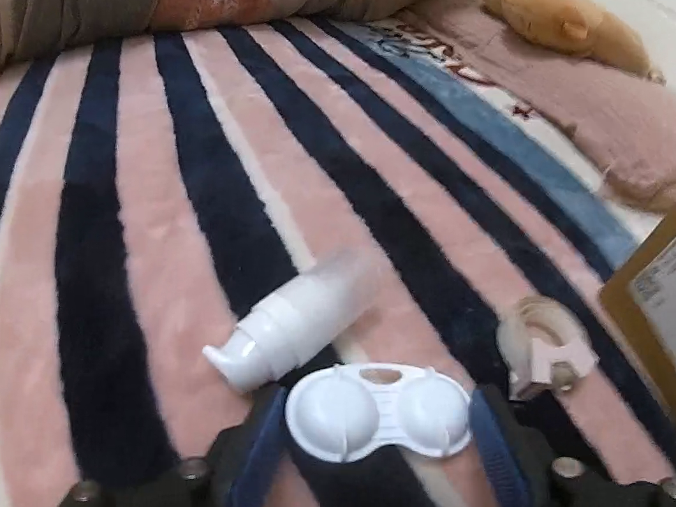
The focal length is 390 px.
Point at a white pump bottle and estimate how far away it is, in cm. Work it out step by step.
Pixel: (295, 322)
Endpoints: (274, 290), (320, 351)
Size in pixels = sqrt((320 - 274)^2 + (351 - 290)^2) = 76 px
True size ≈ 2.4 cm
Depth = focal length * true size / size in pixels = 390 * 2.4 / 76 = 12.3 cm
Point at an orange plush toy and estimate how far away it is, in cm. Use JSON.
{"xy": [567, 18], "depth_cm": 32.7}
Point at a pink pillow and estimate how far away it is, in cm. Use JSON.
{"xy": [624, 120], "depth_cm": 30.2}
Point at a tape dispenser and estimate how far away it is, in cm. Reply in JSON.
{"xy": [544, 347], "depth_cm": 14.2}
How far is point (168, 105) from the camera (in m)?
0.210
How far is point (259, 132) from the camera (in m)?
0.211
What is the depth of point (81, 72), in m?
0.219
